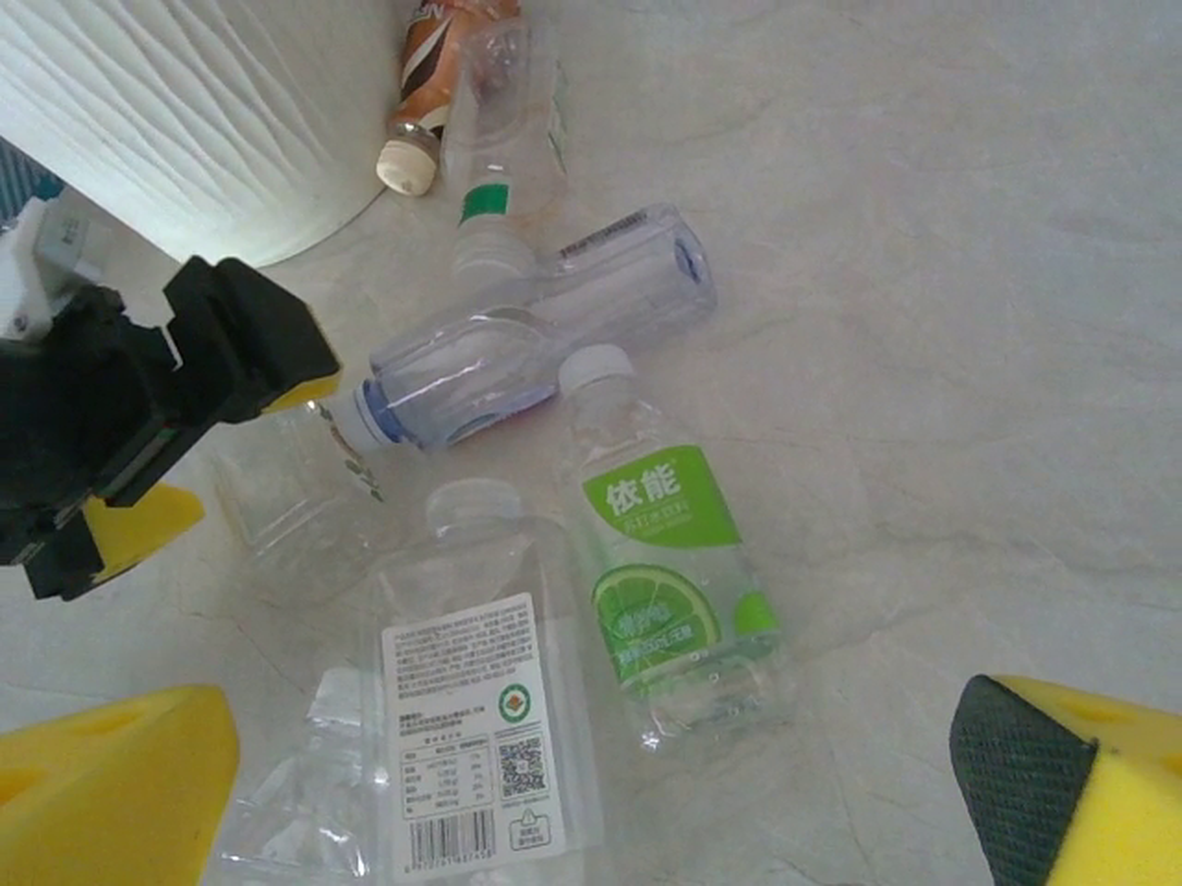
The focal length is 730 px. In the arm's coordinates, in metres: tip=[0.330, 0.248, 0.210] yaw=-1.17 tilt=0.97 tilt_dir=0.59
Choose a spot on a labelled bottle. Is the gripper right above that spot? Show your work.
Labelled bottle: at (684, 613)
Where the gripper would land: (738, 786)
Offset right in the image ~ -0.006 m
Offset up in the image ~ 0.049 m
Image right, in the arm's axes = (cos(yaw), sin(yaw)) = (cos(-1.17), sin(-1.17)) = (0.390, -0.921)
Image up, in the arm's axes = (-sin(yaw), cos(yaw)) = (0.921, 0.390)
Move = offset right * image right + offset up * image up = -0.006 * (0.390, -0.921) + 0.049 * (0.921, 0.390) = (0.043, 0.025) m
Goal = tip + move = (0.330, 0.248) + (0.043, 0.025) = (0.373, 0.273) m
Length of the move = sqrt(0.043**2 + 0.025**2) = 0.050 m
Lined up (within 0.02 m)? 0.050 >= 0.02, so no
